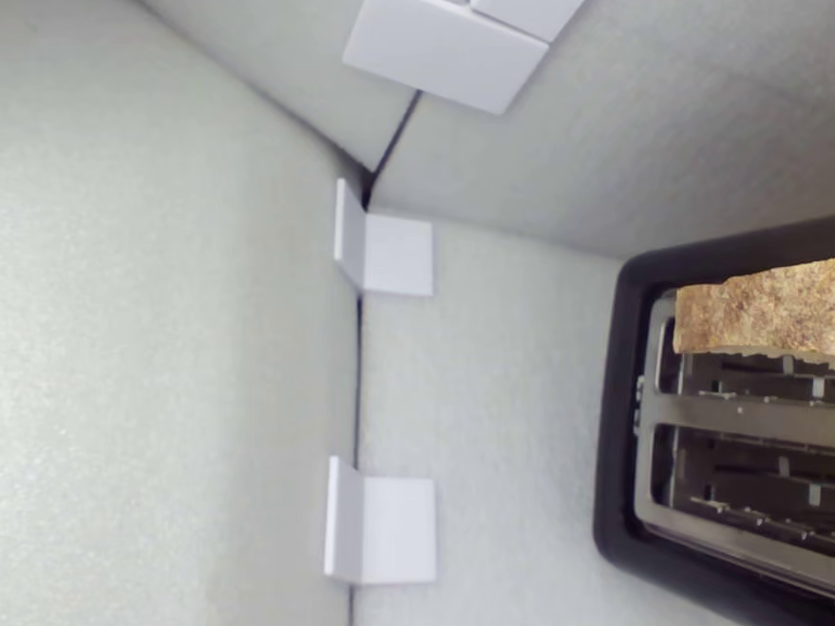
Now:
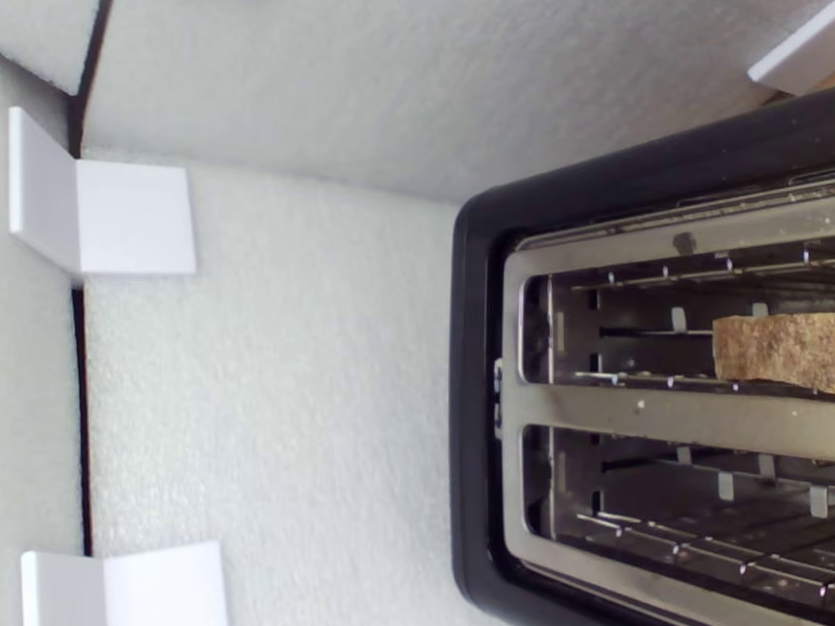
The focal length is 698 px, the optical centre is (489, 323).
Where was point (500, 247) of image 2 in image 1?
[650, 294]
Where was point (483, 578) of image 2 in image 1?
[615, 533]
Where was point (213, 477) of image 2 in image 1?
[432, 436]
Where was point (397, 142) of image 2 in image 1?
[580, 211]
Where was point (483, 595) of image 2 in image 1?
[614, 547]
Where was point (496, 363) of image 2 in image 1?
[639, 379]
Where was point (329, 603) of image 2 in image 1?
[500, 541]
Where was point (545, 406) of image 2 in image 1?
[673, 409]
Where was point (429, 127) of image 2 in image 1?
[606, 201]
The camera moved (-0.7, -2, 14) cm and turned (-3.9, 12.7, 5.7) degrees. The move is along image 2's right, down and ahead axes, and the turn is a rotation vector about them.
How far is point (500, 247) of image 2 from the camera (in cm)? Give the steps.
Match in image 1: (650, 294)
Lens distortion: small
With the camera's turn undone = (650, 294) rotated by (3.9, -12.7, -5.7) degrees = (487, 239)
Parallax in x = 487 - 500 = -13 px
Pixels from centre = 487 - 489 = -2 px
Depth = (focal length · move right - pixels from centre · move ahead) / parallax = (698 · (-0.7) - (-2) · 14) / (-13) = (-488.6 - (-28)) / (-13) = -460.6 / (-13) = 35.4 cm
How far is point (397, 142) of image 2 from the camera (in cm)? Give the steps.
Match in image 1: (580, 211)
Lens distortion: small
With the camera's turn undone = (580, 211) rotated by (3.9, -12.7, -5.7) degrees = (411, 161)
Parallax in y = 161 - 142 = 19 px
Pixels from centre = 161 - 323 = -162 px
Depth = (focal length · move down - pixels from centre · move ahead) / parallax = (698 · (-2) - (-162) · 14) / 19 = (-1396 - (-2268)) / 19 = 872 / 19 = 45.9 cm
